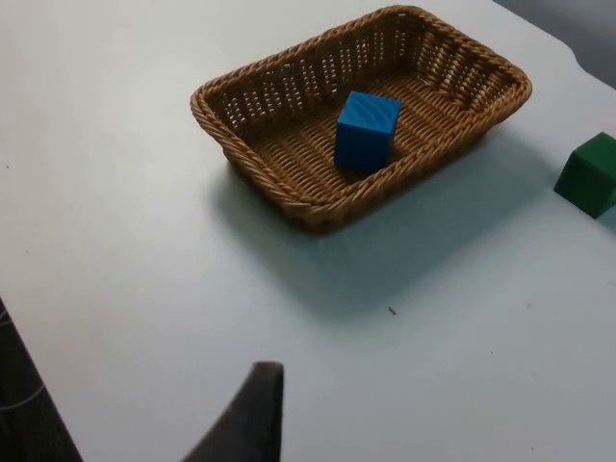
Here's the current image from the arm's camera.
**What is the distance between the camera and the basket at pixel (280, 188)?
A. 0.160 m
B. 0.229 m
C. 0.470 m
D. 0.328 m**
C.

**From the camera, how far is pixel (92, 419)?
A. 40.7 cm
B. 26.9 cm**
A.

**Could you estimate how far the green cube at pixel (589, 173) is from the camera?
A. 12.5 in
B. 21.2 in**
B.

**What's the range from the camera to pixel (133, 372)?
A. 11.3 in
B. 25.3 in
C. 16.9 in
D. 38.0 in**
C.

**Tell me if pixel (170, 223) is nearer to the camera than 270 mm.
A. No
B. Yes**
A.

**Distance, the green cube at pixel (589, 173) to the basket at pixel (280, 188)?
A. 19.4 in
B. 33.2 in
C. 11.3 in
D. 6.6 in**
C.

